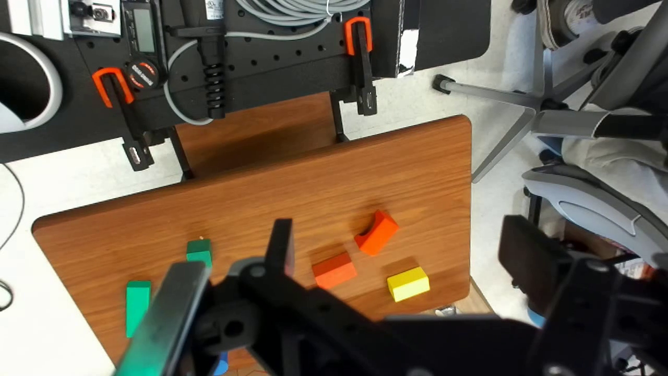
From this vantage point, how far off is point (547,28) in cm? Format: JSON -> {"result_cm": 113}
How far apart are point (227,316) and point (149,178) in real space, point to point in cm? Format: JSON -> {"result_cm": 126}
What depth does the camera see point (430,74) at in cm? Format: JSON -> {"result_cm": 131}
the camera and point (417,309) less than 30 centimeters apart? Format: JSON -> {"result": false}
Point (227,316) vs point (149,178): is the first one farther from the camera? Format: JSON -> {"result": false}
